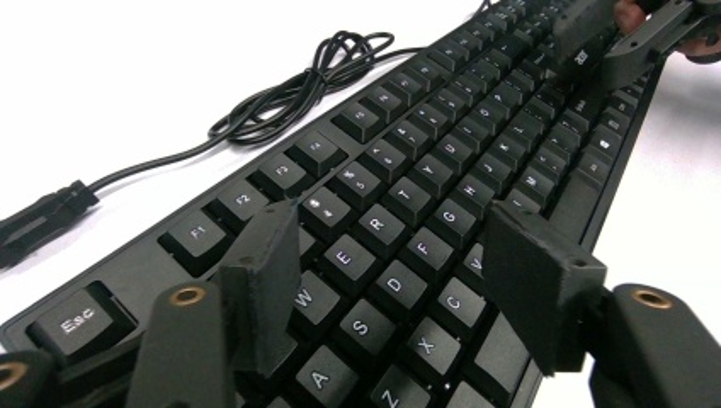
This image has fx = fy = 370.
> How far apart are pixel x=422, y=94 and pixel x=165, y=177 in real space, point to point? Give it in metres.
0.127 metres
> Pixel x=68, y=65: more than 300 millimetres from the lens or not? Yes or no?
no
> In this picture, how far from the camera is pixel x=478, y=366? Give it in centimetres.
11.4 centimetres
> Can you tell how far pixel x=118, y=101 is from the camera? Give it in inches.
6.8 inches
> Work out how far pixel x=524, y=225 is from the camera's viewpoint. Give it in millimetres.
83 millimetres
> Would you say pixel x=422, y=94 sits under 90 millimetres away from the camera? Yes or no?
no
